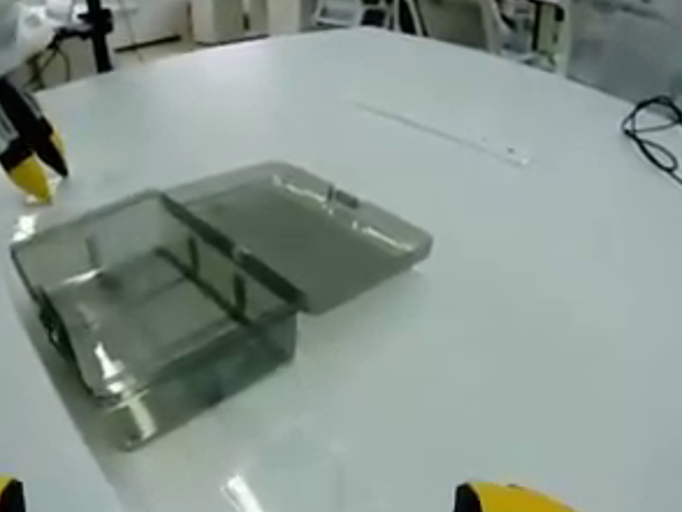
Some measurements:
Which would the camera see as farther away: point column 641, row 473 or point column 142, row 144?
point column 142, row 144
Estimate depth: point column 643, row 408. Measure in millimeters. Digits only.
252
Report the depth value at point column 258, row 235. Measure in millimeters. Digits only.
326
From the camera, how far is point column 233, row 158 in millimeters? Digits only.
489
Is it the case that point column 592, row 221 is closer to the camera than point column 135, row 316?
No
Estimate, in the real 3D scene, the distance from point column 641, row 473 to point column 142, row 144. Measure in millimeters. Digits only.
553
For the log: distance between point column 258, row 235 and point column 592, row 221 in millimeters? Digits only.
325
